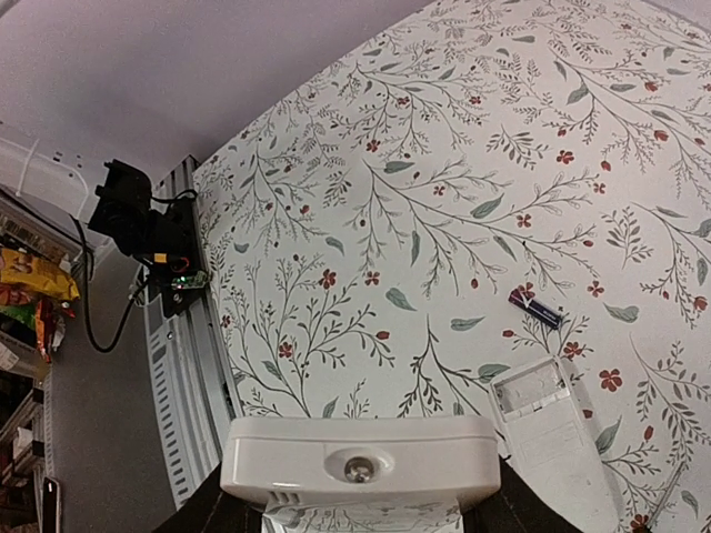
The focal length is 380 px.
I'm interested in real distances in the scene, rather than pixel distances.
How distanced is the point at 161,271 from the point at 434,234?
0.344m

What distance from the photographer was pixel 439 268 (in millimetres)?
309

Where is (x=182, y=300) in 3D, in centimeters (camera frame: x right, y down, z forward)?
(-21.2, 4.3, 42.6)

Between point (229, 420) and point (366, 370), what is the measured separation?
150 millimetres

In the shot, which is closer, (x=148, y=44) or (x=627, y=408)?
(x=627, y=408)

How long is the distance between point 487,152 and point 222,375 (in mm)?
343

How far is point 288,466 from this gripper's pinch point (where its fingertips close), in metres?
0.039

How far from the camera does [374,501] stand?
0.201 feet

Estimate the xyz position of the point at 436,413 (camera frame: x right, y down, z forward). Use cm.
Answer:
(5.7, 10.8, 25.7)

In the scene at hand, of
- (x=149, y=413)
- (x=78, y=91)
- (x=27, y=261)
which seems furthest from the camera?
(x=27, y=261)

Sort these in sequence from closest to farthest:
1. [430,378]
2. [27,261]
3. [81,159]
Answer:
[430,378]
[81,159]
[27,261]

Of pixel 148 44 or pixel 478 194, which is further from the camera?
pixel 148 44

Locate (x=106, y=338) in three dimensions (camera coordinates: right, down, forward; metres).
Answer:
(-0.386, 0.113, 0.488)

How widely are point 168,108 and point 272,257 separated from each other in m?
0.352

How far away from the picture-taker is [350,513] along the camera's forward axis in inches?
2.75

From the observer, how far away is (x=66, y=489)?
395 millimetres

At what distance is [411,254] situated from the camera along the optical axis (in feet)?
1.074

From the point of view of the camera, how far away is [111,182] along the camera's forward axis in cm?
36.7

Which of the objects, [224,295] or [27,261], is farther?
[27,261]

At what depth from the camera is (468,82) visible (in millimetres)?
394

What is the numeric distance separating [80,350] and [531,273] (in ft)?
2.188

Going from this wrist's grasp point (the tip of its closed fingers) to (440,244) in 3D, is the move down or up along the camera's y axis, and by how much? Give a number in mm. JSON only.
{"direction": "up", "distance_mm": 69}

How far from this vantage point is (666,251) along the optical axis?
22.5cm

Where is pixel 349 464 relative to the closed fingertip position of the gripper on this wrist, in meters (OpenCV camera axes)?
(-0.003, -0.016, -0.032)

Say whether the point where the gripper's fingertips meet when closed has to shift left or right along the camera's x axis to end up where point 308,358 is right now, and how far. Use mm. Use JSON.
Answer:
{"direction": "left", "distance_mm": 45}

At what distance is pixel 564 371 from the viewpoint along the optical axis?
0.748 feet

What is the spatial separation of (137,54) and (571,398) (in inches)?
26.02
